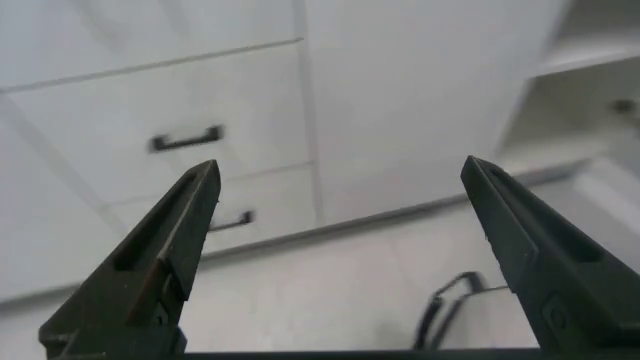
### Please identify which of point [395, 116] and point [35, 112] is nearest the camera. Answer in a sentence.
Of the two, point [395, 116] and point [35, 112], the one nearest the camera is point [35, 112].

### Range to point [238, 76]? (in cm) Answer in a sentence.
The picture puts point [238, 76] at a depth of 44.3 centimeters.

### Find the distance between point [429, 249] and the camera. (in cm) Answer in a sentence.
Measured from the camera, point [429, 249] is 79.2 centimeters away.

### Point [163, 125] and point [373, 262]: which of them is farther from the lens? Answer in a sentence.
Of point [163, 125] and point [373, 262], the camera is farther from point [373, 262].

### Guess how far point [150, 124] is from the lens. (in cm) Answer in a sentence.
Point [150, 124] has a depth from the camera of 46.9 centimeters.

